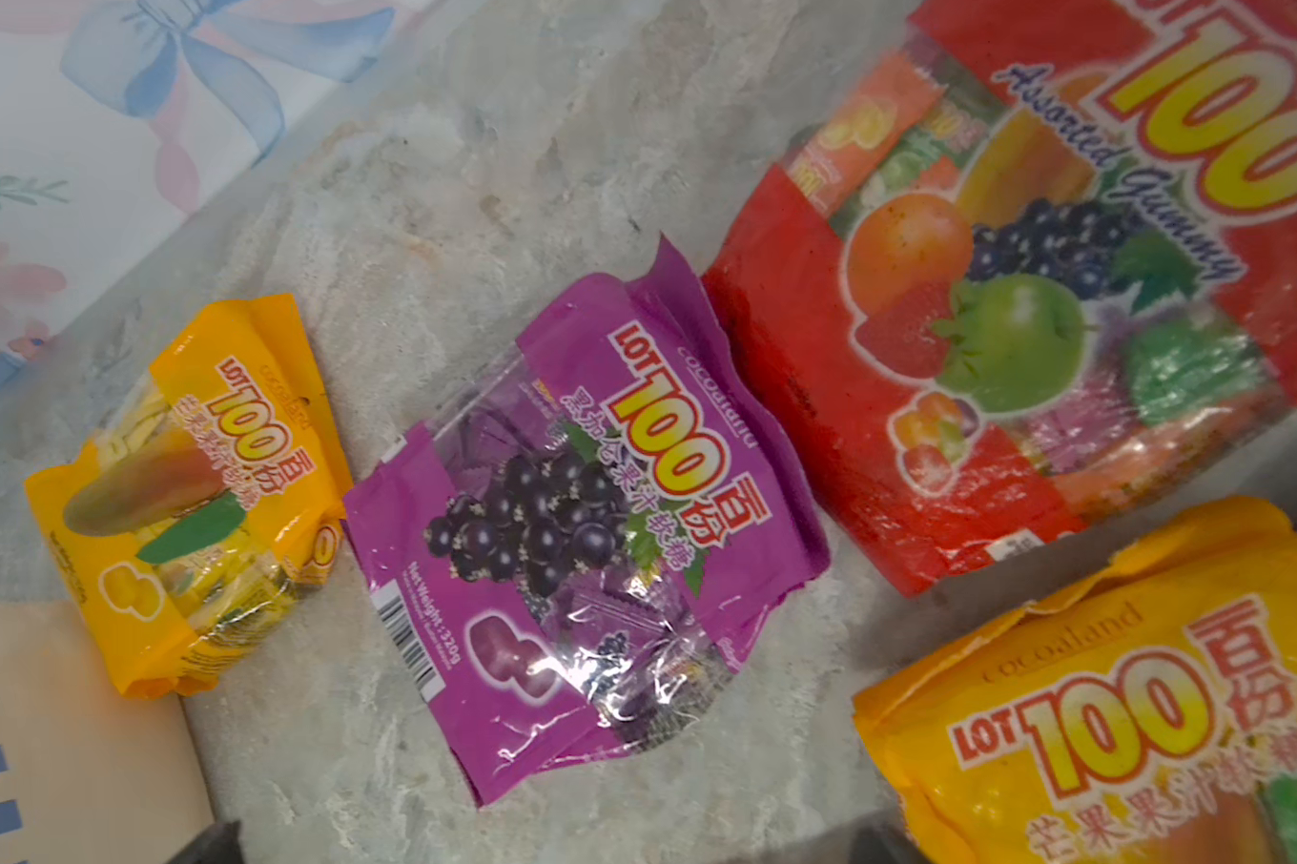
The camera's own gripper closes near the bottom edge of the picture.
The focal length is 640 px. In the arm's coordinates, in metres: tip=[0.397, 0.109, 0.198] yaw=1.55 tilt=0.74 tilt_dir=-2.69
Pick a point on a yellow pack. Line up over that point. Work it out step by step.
Yellow pack: pixel (194, 508)
Spot straight below the gripper: (734, 708)
Error right in the image ≈ -0.256 m
Error up in the image ≈ 0.084 m
Image right, in the arm's axes = (cos(yaw), sin(yaw)) = (cos(1.55), sin(1.55)) = (0.021, 1.000)
Image up, in the arm's axes = (-sin(yaw), cos(yaw)) = (-1.000, 0.021)
Move = error right × image right + error up × image up = -0.256 × (0.021, 1.000) + 0.084 × (-1.000, 0.021) = (-0.089, -0.254) m
Target = tip + move = (0.397, 0.109) + (-0.089, -0.254) = (0.308, -0.145) m
Distance to move = √((-0.089)² + (-0.254)²) = 0.269 m
Lined up to begin with (within 0.02 m)? 0.269 ≥ 0.02, so no
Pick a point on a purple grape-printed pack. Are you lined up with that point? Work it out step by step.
Purple grape-printed pack: pixel (588, 536)
Spot straight below the gripper: (734, 708)
Error right in the image ≈ -0.042 m
Error up in the image ≈ 0.061 m
Image right, in the arm's axes = (cos(yaw), sin(yaw)) = (cos(1.55), sin(1.55)) = (0.021, 1.000)
Image up, in the arm's axes = (-sin(yaw), cos(yaw)) = (-1.000, 0.021)
Move = error right × image right + error up × image up = -0.042 × (0.021, 1.000) + 0.061 × (-1.000, 0.021) = (-0.062, -0.041) m
Target = tip + move = (0.397, 0.109) + (-0.062, -0.041) = (0.335, 0.068) m
Distance to move = √((-0.062)² + (-0.041)²) = 0.074 m
Lined up (within 0.02 m)? 0.074 ≥ 0.02, so no
